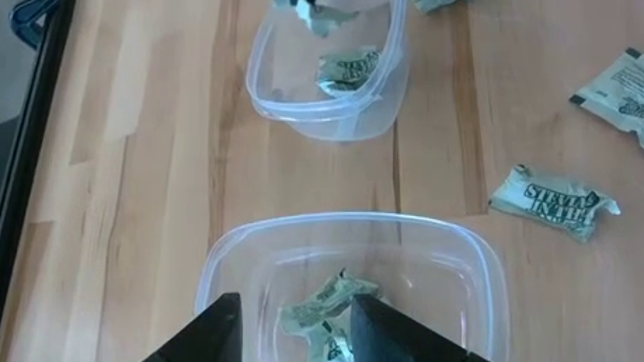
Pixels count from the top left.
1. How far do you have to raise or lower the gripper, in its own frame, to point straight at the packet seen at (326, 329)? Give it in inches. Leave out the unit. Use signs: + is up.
-2.7
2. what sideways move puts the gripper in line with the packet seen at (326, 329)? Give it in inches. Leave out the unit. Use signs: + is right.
1.0
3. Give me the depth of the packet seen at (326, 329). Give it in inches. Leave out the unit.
9.2
